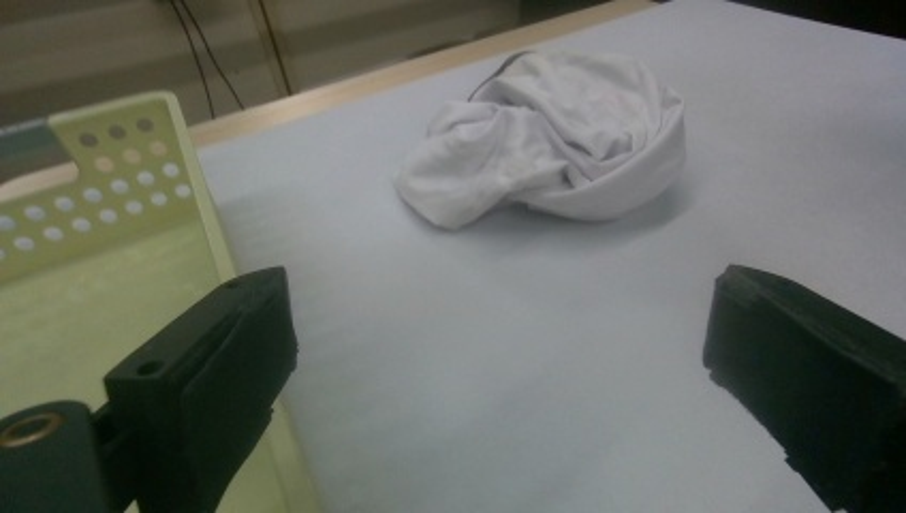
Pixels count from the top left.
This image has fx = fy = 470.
Question: In the real world, how wide is the cloth @ (556, 137)? Answer in cm. A rough figure will do.
Answer: 16 cm

Question: How far off is the cloth @ (556, 137) from whoever took this picture? Answer in cm. A rough figure will do.
Answer: 27 cm

